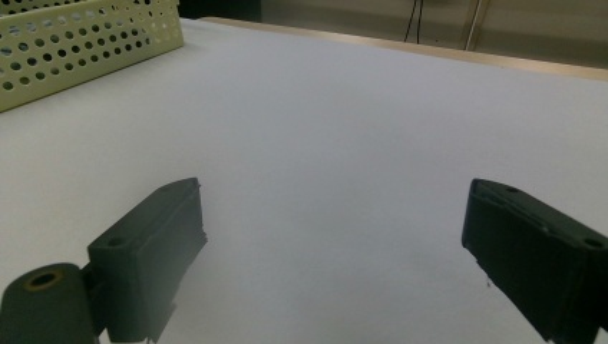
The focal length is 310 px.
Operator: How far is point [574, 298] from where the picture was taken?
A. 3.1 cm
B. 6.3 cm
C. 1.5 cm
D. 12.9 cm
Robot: B
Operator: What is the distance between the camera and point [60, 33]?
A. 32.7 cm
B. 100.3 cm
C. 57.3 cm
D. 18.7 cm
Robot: A
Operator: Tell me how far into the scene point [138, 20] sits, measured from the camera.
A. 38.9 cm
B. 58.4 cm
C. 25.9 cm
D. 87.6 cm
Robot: A
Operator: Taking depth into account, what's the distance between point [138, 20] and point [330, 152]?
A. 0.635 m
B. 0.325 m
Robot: B
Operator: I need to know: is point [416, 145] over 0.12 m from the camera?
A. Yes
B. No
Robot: A
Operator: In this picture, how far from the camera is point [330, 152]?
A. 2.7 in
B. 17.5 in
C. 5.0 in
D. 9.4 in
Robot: D
